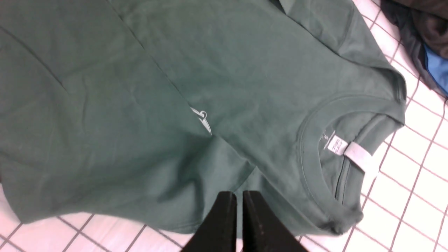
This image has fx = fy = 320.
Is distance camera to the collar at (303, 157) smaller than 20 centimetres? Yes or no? no
